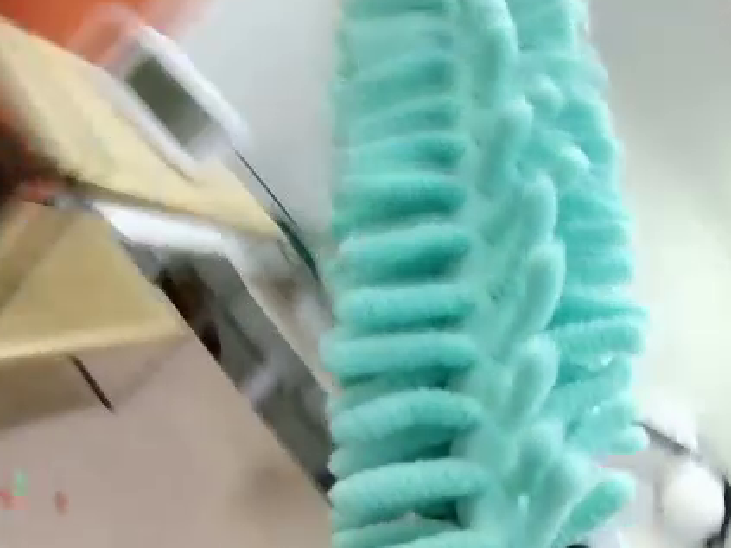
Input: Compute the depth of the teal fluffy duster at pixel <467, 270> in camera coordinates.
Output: Around 10.5 centimeters.
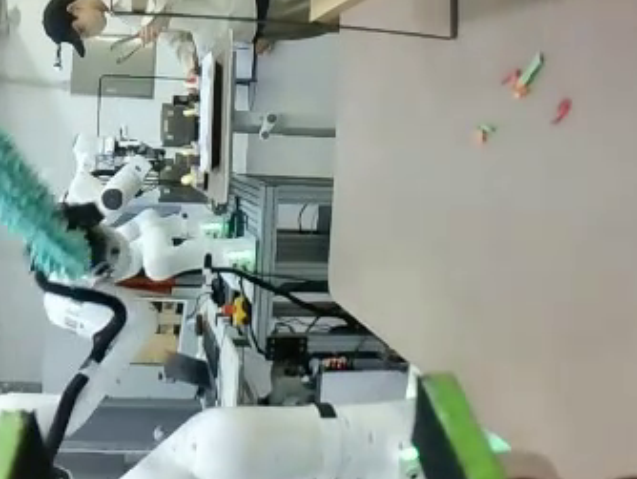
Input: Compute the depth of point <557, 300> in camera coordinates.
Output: Around 61.5 centimeters.
